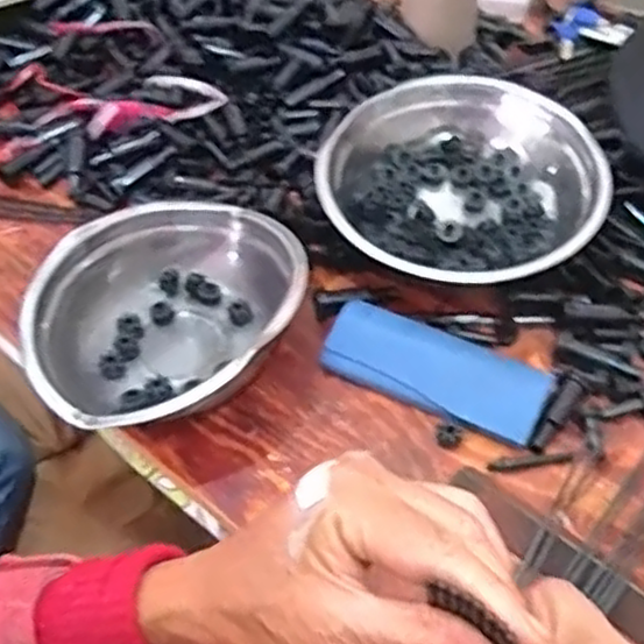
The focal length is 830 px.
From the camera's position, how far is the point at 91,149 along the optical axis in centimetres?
79.9

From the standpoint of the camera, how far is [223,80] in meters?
0.844

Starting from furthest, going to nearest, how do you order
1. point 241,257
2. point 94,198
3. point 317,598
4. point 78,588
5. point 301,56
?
1. point 301,56
2. point 94,198
3. point 241,257
4. point 78,588
5. point 317,598

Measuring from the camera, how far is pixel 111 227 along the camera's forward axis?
0.653m

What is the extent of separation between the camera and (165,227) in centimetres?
67.4

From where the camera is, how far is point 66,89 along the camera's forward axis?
87.1 centimetres

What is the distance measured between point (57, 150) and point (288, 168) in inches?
8.75

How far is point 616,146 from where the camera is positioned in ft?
2.486

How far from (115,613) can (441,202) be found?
0.482m

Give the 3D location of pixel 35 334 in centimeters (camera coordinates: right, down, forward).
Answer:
(-20.1, 0.9, 59.4)

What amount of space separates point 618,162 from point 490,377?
278 millimetres

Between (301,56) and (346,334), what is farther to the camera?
(301,56)

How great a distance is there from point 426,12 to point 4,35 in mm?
460

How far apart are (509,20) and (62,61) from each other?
19.68 inches

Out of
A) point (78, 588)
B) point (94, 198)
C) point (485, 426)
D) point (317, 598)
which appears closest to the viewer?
point (317, 598)

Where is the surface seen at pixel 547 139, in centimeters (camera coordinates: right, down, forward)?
(18.1, -14.6, 66.3)

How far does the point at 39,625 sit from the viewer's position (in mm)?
335

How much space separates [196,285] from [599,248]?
0.331 m

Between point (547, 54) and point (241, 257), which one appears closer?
point (241, 257)

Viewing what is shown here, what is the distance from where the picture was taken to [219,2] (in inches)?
36.58

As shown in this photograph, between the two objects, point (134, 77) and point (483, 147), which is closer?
point (483, 147)

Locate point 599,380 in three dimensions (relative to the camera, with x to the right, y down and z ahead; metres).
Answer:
(0.199, 0.042, 0.588)

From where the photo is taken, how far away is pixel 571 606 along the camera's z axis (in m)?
0.325
